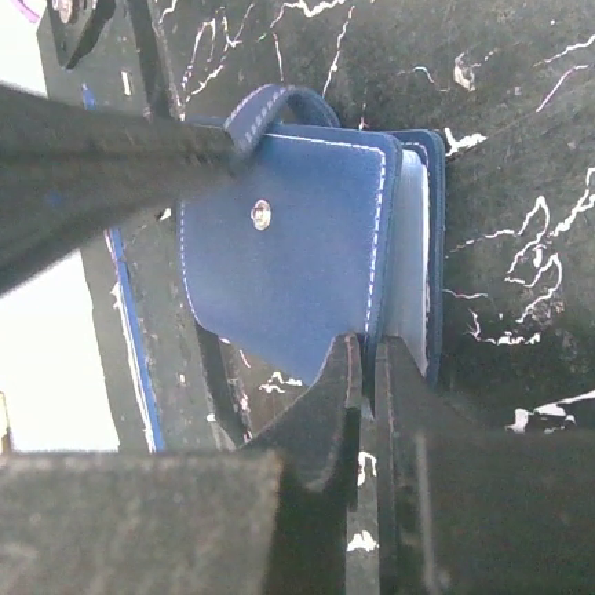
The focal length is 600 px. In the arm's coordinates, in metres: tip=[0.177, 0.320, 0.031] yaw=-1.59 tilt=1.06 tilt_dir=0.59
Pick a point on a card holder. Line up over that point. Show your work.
Card holder: pixel (309, 243)
Where the gripper would land: (424, 336)
Error right in the picture ≈ -0.013 m
Error up in the picture ≈ 0.026 m
Picture right, in the arm's axes = (cos(yaw), sin(yaw)) = (cos(-1.59), sin(-1.59)) = (-0.019, -1.000)
Picture up, in the arm's axes = (-sin(yaw), cos(yaw)) = (1.000, -0.019)
Move = error right · picture right + error up · picture up = -0.013 · (-0.019, -1.000) + 0.026 · (1.000, -0.019) = (0.026, 0.013) m
New position = tip + move = (0.177, 0.320) + (0.026, 0.013) = (0.203, 0.333) m
Distance to move = √(0.026² + 0.013²) = 0.029 m
Lined up before moving (within 0.02 m)? 0.029 ≥ 0.02, so no
